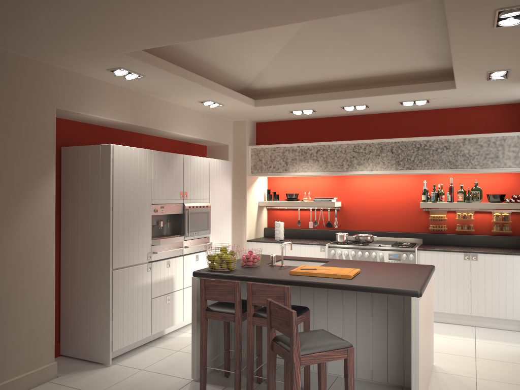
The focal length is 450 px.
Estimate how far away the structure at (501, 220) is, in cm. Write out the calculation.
Edges: (502, 210), (502, 233)
Physical span ≈ 33.2 cm
Span in the image = 233 − 210 = 23 px
Depth = focal length × physical span ÷ span in the image = 450 × 33.2 ÷ 23 = 649.6 cm
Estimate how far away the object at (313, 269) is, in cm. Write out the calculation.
Edges: (299, 268), (330, 269)
Physical span ≈ 28.0 cm
Span in the image = √((330 − 299)² + (269 − 268)²) = 31 px
Depth = focal length × physical span ÷ span in the image = 450 × 28.0 ÷ 31 = 406.5 cm
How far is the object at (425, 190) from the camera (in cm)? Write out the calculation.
Edges: (425, 180), (425, 202)
Physical span ≈ 32.8 cm
Span in the image = 202 − 180 = 22 px
Depth = focal length × physical span ÷ span in the image = 450 × 32.8 ÷ 22 = 670.9 cm
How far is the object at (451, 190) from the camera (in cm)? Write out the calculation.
Edges: (451, 177), (451, 202)
Physical span ≈ 36.6 cm
Span in the image = 202 − 177 = 25 px
Depth = focal length × physical span ÷ span in the image = 450 × 36.6 ÷ 25 = 658.8 cm
